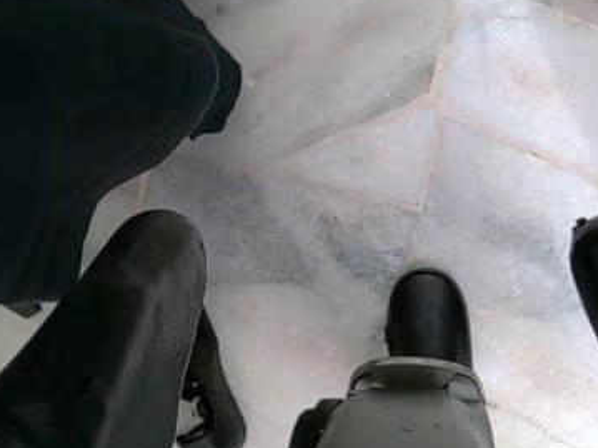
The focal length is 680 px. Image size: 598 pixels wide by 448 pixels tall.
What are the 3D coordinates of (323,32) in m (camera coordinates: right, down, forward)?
(0.023, -0.179, 0.627)

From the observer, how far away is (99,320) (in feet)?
0.230

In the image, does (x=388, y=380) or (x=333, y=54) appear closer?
(x=388, y=380)

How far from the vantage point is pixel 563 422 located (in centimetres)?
60.4

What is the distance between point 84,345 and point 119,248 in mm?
21

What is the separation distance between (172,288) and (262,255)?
564 mm

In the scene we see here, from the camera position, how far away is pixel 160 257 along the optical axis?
85 mm

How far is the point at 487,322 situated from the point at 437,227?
0.094m

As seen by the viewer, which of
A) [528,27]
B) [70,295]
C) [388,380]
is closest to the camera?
[70,295]

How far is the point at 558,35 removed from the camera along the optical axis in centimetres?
58.9

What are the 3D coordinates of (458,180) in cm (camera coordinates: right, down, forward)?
(14.3, -3.9, 61.0)

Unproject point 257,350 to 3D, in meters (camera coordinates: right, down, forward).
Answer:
(-0.040, 0.120, 0.653)

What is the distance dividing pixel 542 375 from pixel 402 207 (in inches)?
7.47

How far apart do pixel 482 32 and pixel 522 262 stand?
207 mm

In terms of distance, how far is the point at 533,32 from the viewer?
23.34 inches

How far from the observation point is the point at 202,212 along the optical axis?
0.655 m

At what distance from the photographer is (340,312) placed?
636 mm

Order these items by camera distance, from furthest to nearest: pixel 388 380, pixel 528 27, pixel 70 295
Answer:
pixel 528 27 > pixel 388 380 > pixel 70 295

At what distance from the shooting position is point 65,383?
6.2cm

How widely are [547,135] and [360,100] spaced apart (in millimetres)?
167

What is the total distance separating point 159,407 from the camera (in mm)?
76

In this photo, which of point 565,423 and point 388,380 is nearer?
point 388,380

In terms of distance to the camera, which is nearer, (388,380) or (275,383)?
(388,380)
